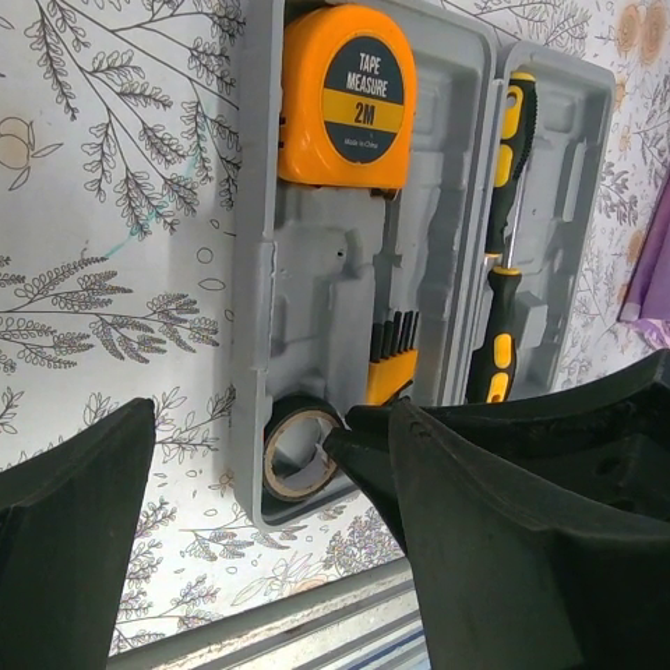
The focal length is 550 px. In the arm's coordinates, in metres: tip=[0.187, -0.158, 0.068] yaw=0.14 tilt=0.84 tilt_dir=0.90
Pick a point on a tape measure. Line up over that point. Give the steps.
Tape measure: at (349, 66)
Spot straight below the gripper: (164, 351)
Offset right in the picture ≈ 0.058 m
Offset up in the picture ≈ 0.094 m
Picture right, in the arm's axes = (cos(yaw), sin(yaw)) = (cos(0.14), sin(0.14)) = (0.990, 0.140)
Picture up, in the arm's axes = (-sin(yaw), cos(yaw)) = (-0.140, 0.990)
Move = offset right × picture right + offset up × picture up = 0.058 × (0.990, 0.140) + 0.094 × (-0.140, 0.990) = (0.044, 0.101) m
Target = tip + move = (0.187, -0.158) + (0.044, 0.101) = (0.231, -0.057) m
Length of the move = √(0.044² + 0.101²) = 0.110 m
Lined up before the move (within 0.02 m)? 0.110 ≥ 0.02, so no
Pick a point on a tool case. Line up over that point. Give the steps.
Tool case: at (327, 257)
Spot straight below the gripper: (164, 351)
Offset right in the picture ≈ 0.067 m
Offset up in the picture ≈ 0.028 m
Picture right, in the arm's axes = (cos(yaw), sin(yaw)) = (cos(0.14), sin(0.14)) = (0.990, 0.140)
Picture up, in the arm's axes = (-sin(yaw), cos(yaw)) = (-0.140, 0.990)
Move = offset right × picture right + offset up × picture up = 0.067 × (0.990, 0.140) + 0.028 × (-0.140, 0.990) = (0.062, 0.037) m
Target = tip + move = (0.187, -0.158) + (0.062, 0.037) = (0.249, -0.121) m
Length of the move = √(0.062² + 0.037²) = 0.072 m
Lined up before the move (within 0.02 m)? 0.072 ≥ 0.02, so no
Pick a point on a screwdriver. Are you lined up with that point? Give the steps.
Screwdriver: at (519, 122)
Spot straight below the gripper: (164, 351)
Offset right in the picture ≈ 0.167 m
Offset up in the picture ≈ 0.081 m
Picture right, in the arm's axes = (cos(yaw), sin(yaw)) = (cos(0.14), sin(0.14)) = (0.990, 0.140)
Picture up, in the arm's axes = (-sin(yaw), cos(yaw)) = (-0.140, 0.990)
Move = offset right × picture right + offset up × picture up = 0.167 × (0.990, 0.140) + 0.081 × (-0.140, 0.990) = (0.154, 0.104) m
Target = tip + move = (0.187, -0.158) + (0.154, 0.104) = (0.341, -0.054) m
Length of the move = √(0.154² + 0.104²) = 0.186 m
Lined up (within 0.02 m)? 0.186 ≥ 0.02, so no
